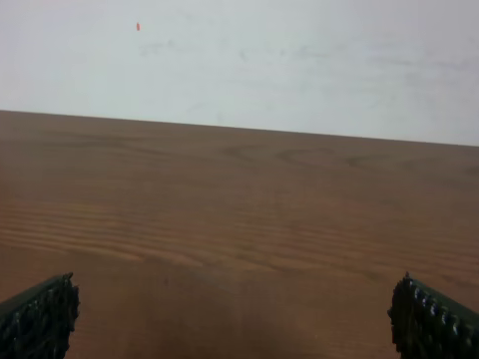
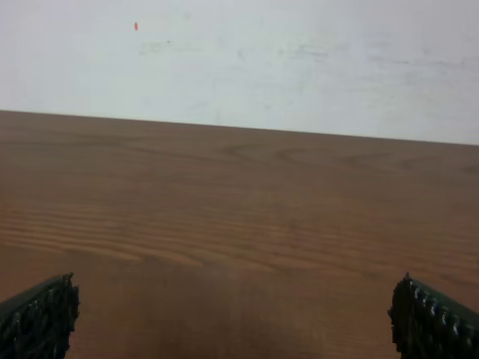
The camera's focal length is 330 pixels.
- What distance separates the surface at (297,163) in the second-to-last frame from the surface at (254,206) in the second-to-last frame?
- 13.8 centimetres
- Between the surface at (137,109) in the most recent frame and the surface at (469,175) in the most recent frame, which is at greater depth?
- the surface at (137,109) in the most recent frame
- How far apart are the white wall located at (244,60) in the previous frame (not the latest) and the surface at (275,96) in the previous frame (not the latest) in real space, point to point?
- 8.4 centimetres
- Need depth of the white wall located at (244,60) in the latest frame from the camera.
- 56.0 centimetres
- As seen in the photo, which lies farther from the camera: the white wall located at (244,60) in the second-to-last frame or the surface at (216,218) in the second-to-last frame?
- the white wall located at (244,60) in the second-to-last frame
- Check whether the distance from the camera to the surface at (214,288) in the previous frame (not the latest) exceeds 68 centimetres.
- no
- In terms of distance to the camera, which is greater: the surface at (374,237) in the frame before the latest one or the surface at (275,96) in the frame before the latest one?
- the surface at (275,96) in the frame before the latest one
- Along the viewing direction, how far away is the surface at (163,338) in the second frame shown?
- 25.6 centimetres
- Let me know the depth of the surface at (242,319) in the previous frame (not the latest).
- 27.4 centimetres
